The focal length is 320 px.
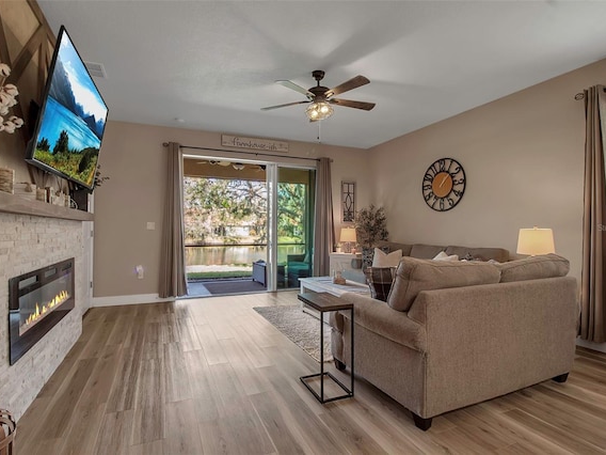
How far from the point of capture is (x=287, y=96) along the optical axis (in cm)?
401

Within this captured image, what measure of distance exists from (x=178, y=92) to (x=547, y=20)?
363 cm

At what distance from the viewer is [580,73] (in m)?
3.40

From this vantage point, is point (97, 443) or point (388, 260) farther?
point (388, 260)

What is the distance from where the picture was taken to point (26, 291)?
6.64ft

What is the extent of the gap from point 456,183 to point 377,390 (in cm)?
350

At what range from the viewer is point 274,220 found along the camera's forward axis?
6035 mm

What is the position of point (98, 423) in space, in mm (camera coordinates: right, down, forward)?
(-1235, 1183, 1923)

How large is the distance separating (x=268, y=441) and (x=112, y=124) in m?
4.94

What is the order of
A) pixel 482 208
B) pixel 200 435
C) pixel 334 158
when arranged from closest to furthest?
pixel 200 435 → pixel 482 208 → pixel 334 158

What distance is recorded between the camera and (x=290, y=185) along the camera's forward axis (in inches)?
247

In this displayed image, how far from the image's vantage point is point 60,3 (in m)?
2.33

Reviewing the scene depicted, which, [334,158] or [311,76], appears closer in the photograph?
[311,76]

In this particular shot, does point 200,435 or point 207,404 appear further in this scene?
point 207,404

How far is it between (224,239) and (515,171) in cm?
678

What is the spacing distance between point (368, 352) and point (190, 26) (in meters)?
2.89

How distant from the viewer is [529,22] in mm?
2620

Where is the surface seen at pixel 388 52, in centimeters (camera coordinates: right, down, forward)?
(80, -162, 304)

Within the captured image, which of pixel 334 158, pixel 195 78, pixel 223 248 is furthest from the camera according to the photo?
pixel 223 248

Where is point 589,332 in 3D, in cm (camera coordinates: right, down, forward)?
(274, 101, 318)

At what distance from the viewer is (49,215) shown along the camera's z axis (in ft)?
7.10

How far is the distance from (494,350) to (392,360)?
66 cm

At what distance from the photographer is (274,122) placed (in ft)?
16.3
